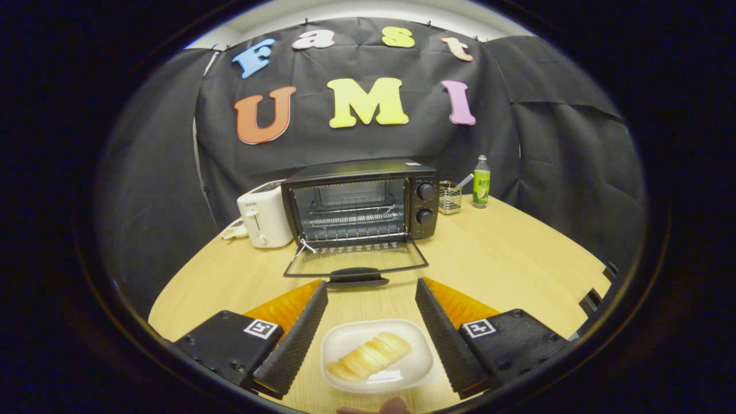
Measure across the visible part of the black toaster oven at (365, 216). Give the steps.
Actual size ≈ 31.9 cm
Endpoints: (287, 220), (437, 214)
Size in pixels = sqrt((437 - 287)^2 + (220 - 214)^2) = 150 px
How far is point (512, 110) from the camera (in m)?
0.704
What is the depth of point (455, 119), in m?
0.729
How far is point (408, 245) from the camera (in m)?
0.402
